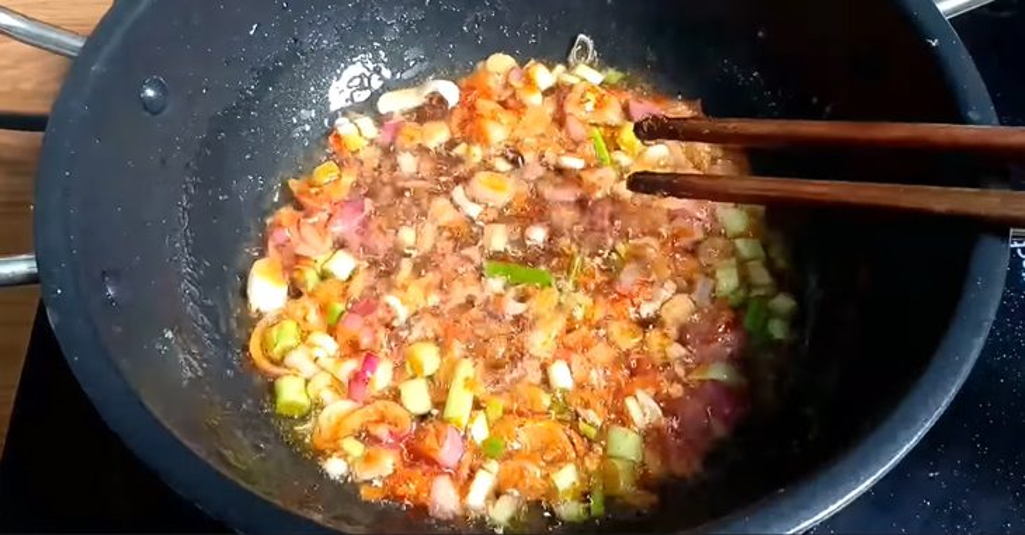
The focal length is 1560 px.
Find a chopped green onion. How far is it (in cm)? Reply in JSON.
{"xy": [517, 273], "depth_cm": 50.1}
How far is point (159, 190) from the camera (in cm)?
47.4
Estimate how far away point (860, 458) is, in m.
0.382
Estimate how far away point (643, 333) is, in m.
0.488
